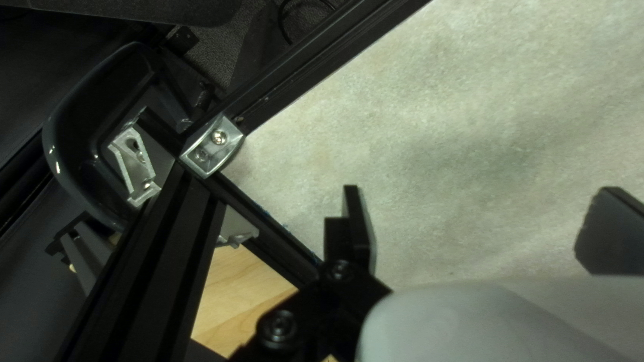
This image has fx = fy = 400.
is the spot at (596, 150) further away than 400 millimeters from cam
Answer:
No
is the spot at (566, 330) further away than 200 millimeters from cam
Answer:
No
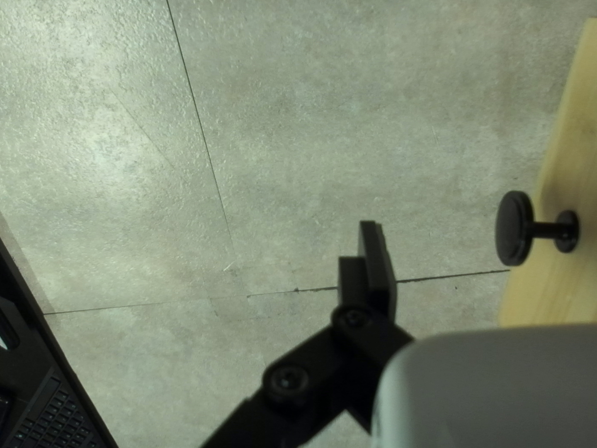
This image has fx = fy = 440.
is the spot at (42, 107) further away than 400 millimeters from cam
Answer:
No
is the spot at (356, 145) further away than 100 millimeters from cam
Answer:
Yes
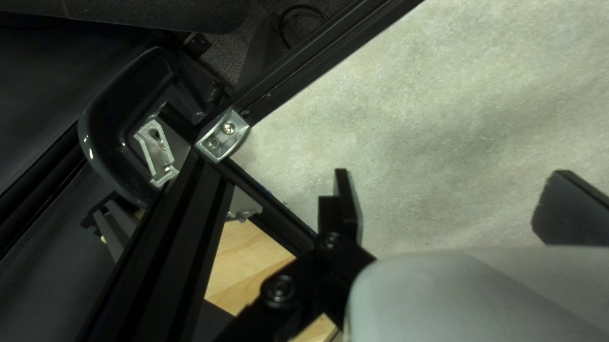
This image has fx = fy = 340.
is the spot at (323, 234) further away than 50 millimeters from cam
Answer:
Yes
is the spot at (440, 94) further away than 300 millimeters from cam
Answer:
No
